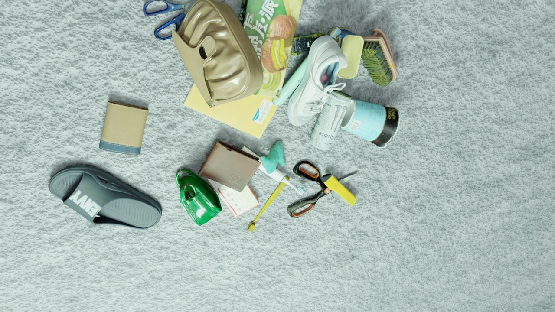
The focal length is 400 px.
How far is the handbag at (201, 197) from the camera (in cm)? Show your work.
Opposite edges: (178, 170), (213, 217)
Real size parallel to the image plane ≈ 14.2 cm
Size in pixels = √((213 − 178)² + (217 − 170)²) = 59 px
Depth = focal length × real size / size in pixels = 400 × 14.2 / 59 = 96.3 cm
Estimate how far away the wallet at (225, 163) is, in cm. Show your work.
Opposite edges: (207, 156), (251, 177)
Real size parallel to the image plane ≈ 12.0 cm
Size in pixels = √((251 − 207)² + (177 − 156)²) = 49 px
Depth = focal length × real size / size in pixels = 400 × 12.0 / 49 = 98.0 cm
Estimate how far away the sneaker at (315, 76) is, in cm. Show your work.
Opposite edges: (331, 37), (296, 126)
Real size parallel to the image plane ≈ 21.6 cm
Size in pixels = √((331 − 296)² + (126 − 37)²) = 96 px
Depth = focal length × real size / size in pixels = 400 × 21.6 / 96 = 90.0 cm
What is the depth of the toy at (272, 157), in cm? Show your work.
Opposite edges: (261, 162), (283, 150)
Real size parallel to the image plane ≈ 6.4 cm
Size in pixels = √((283 − 261)² + (162 − 150)²) = 25 px
Depth = focal length × real size / size in pixels = 400 × 6.4 / 25 = 102.4 cm
